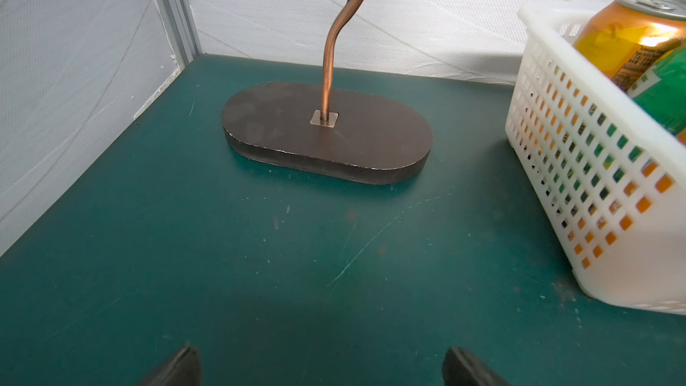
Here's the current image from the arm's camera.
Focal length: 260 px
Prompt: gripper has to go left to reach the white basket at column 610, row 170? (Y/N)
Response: N

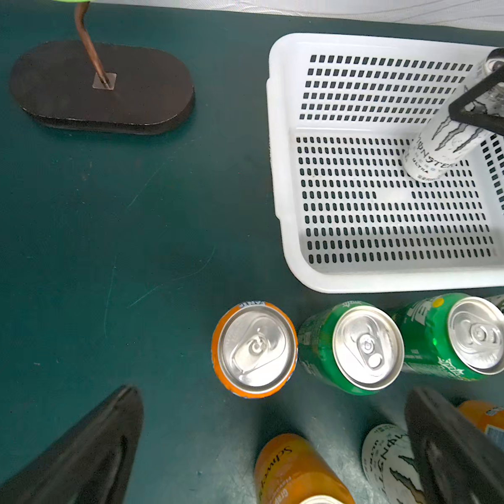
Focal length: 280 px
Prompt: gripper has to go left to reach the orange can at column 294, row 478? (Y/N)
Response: N

